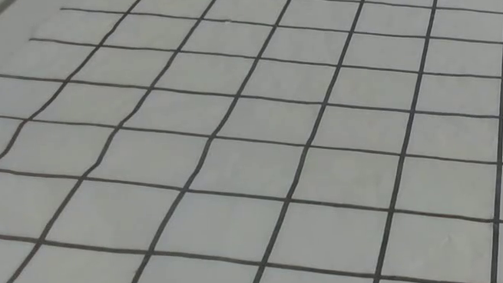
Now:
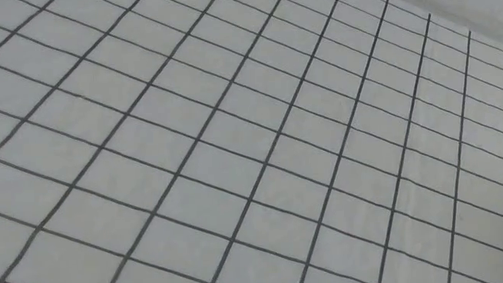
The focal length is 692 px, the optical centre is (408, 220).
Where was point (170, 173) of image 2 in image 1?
[331, 66]
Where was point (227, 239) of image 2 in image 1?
[407, 112]
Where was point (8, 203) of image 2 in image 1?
[180, 123]
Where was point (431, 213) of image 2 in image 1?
out of view
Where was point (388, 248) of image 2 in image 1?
out of view
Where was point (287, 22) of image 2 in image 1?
out of view
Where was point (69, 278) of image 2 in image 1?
[255, 176]
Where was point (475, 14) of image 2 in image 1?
out of view
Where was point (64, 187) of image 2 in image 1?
[230, 99]
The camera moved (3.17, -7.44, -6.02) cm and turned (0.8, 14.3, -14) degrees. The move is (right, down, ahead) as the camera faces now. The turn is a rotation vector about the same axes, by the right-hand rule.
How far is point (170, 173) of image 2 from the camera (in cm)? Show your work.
In image 1: (331, 66)
Lens distortion: small
Without the rotation = (331, 66) rotated by (-0.8, -14.3, 14) degrees = (191, 31)
Disparity in y = 31 - 173 = -142 px
Pixels from centre = 31 - 220 = -189 px
Depth = (focal length × move down - pixels from centre × move ahead) / disparity = (692 × (-7.44) - (-189) × (-6.02)) / (-142) = (-5148.48 - 1137.78) / (-142) = -6286.26 / (-142) = 44.3 cm
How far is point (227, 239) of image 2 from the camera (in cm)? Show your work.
In image 1: (407, 112)
Lens distortion: small
Without the rotation = (407, 112) rotated by (-0.8, -14.3, 14) degrees = (259, 101)
Disparity in y = 101 - 239 = -138 px
Pixels from centre = 101 - 220 = -119 px
Depth = (focal length × move down - pixels from centre × move ahead) / disparity = (692 × (-7.44) - (-119) × (-6.02)) / (-138) = (-5148.48 - 716.38) / (-138) = -5864.86 / (-138) = 42.5 cm
